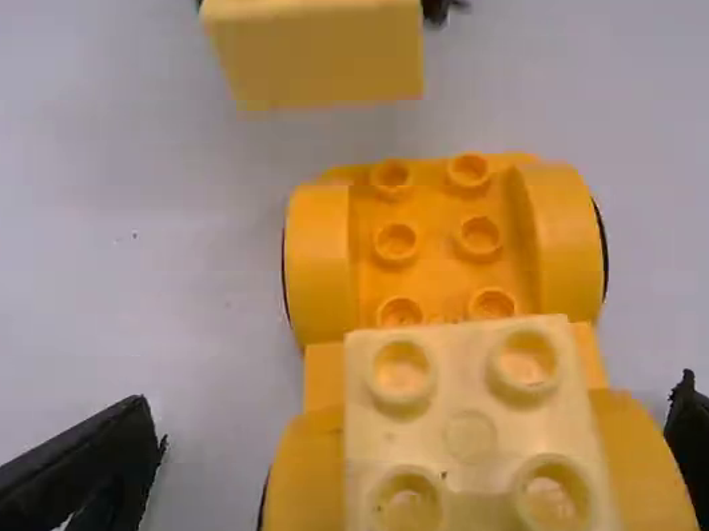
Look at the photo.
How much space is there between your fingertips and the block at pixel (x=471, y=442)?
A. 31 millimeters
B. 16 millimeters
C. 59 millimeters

A

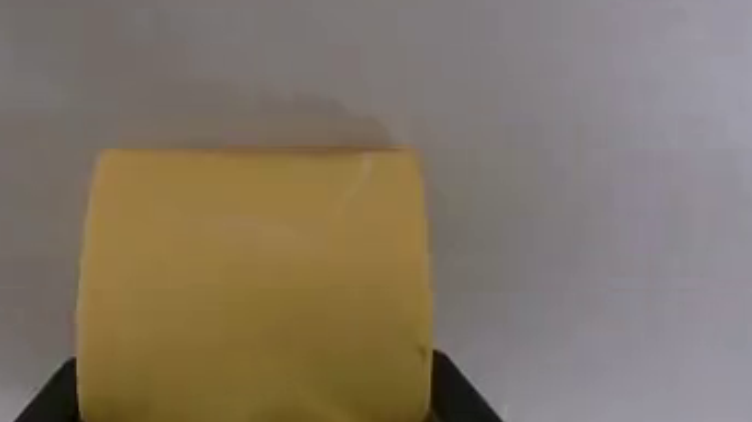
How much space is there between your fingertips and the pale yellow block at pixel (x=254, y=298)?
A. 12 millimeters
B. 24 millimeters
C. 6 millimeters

B

